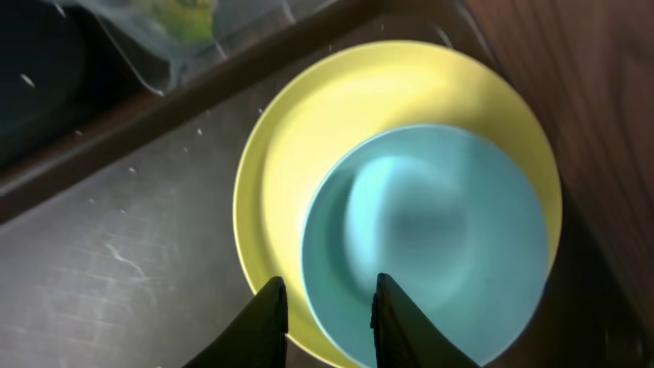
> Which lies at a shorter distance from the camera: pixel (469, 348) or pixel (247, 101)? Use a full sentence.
For pixel (469, 348) versus pixel (247, 101), closer to the camera is pixel (469, 348).
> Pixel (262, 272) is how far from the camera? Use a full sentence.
Relative to the camera, pixel (262, 272) sits at a depth of 186 millimetres.
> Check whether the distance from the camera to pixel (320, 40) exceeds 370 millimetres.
No.
